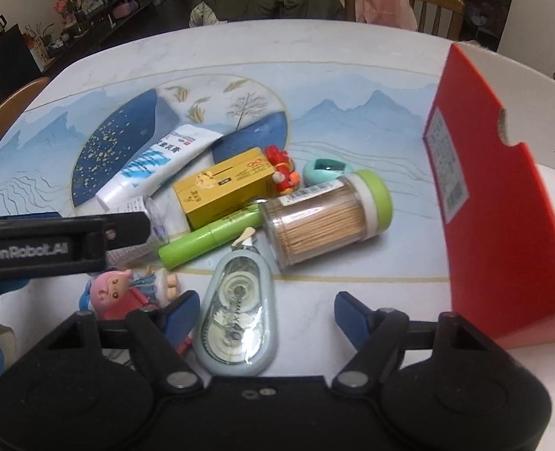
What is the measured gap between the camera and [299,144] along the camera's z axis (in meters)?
0.26

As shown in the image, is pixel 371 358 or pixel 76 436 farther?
pixel 371 358

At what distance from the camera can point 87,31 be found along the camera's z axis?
1.98m

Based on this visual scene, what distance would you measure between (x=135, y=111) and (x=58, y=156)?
4.79 inches

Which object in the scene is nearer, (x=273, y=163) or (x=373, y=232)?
(x=373, y=232)

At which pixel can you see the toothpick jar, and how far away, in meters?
(325, 220), 0.175 meters

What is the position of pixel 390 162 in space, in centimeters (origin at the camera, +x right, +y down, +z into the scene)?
(10.2, -5.7, 24.6)

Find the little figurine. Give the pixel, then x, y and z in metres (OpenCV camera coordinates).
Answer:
[127, 290], at (-0.097, 0.042, 0.168)

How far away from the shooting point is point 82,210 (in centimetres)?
24.0

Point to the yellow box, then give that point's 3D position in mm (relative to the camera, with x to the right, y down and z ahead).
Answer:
(228, 189), at (-34, -25, 200)

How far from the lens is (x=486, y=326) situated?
0.416ft

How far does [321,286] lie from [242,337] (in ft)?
0.21

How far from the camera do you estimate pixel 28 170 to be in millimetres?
289

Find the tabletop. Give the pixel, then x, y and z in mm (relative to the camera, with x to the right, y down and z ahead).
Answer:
[314,57], at (52, -234, 353)

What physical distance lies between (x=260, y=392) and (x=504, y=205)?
15.5 cm

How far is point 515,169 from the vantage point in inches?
4.45

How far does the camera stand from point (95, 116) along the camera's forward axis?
0.33 meters

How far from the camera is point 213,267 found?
0.20 metres

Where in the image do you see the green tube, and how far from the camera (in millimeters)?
(209, 239), 200 millimeters

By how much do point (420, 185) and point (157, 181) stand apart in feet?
0.74

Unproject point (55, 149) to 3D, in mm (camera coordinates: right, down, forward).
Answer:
(-304, -106, 302)

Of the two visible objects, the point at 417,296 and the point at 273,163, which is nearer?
the point at 417,296

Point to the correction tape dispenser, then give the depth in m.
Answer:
[238,313], 0.171 m
